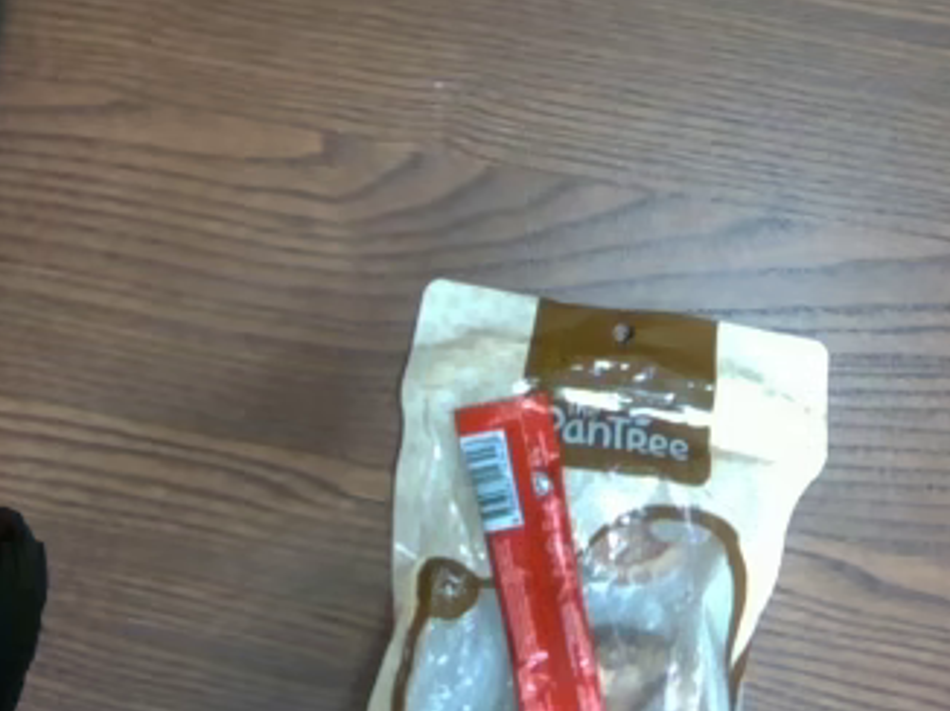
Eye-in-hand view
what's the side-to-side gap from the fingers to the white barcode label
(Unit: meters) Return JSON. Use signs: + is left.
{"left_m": 0.015}
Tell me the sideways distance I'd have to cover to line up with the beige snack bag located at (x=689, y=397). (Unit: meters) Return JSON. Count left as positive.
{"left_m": -0.059}
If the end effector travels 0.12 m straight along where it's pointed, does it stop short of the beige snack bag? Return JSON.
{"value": true}
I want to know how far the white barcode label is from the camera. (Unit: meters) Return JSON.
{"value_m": 0.327}
